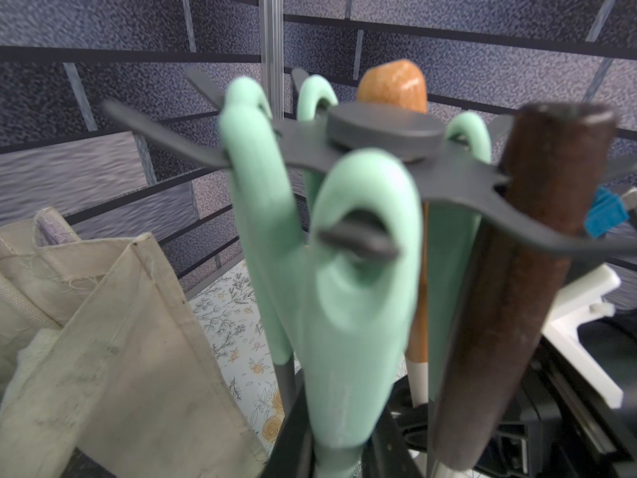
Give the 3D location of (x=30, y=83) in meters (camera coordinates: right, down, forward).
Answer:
(-0.309, -0.157, 0.308)

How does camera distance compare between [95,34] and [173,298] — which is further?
[95,34]

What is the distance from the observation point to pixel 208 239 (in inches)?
23.39

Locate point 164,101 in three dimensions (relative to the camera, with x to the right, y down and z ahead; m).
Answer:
(-0.237, -0.199, 0.430)

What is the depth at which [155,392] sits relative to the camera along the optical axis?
216mm

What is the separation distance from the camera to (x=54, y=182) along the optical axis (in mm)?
351

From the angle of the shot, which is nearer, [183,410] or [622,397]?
[622,397]

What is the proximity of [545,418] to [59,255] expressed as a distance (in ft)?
0.959

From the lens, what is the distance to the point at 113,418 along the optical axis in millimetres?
189

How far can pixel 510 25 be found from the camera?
0.357 m

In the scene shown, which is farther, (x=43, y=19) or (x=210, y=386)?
(x=43, y=19)

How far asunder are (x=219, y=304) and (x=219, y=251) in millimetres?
141

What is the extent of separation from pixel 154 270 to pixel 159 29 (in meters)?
0.377

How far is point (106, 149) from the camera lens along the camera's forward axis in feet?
1.267

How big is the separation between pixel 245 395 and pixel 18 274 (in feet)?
0.945

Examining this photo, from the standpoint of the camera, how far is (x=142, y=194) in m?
0.446

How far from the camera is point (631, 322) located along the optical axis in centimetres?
12.8

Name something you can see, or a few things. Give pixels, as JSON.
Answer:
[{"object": "hook spoke", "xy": [358, 241]}, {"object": "spatula", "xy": [346, 330]}]
